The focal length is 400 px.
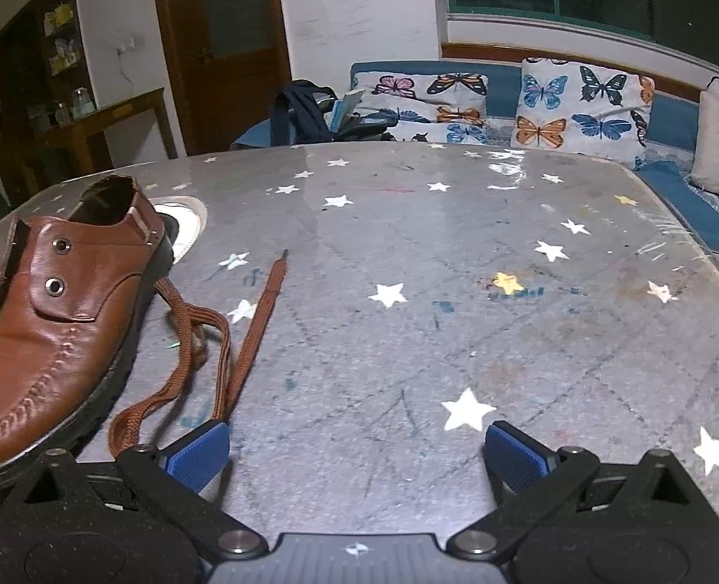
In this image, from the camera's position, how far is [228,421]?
0.560 ft

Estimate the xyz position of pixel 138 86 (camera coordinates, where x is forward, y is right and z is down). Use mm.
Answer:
(2167, -1477, -1432)

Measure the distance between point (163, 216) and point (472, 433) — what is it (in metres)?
0.40

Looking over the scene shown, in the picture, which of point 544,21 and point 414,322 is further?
point 544,21

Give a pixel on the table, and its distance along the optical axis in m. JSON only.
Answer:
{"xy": [464, 304], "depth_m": 0.226}

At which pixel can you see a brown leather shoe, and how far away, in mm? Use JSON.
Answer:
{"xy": [59, 325], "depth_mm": 172}

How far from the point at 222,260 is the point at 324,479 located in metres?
0.20

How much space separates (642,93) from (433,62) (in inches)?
37.30

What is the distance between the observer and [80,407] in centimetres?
15.7

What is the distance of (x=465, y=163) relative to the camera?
1.434 feet

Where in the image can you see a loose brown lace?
[227,342]

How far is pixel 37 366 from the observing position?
0.15 metres

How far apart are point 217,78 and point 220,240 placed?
8.113 ft

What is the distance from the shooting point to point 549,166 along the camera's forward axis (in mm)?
428

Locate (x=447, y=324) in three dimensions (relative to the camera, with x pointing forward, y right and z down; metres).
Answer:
(0.213, 0.048, 0.017)

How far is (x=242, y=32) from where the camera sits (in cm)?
202.6

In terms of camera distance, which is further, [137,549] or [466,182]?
[466,182]

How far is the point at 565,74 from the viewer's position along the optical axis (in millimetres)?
1350

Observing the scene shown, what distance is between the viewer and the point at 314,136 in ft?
4.02

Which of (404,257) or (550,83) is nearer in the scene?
(404,257)
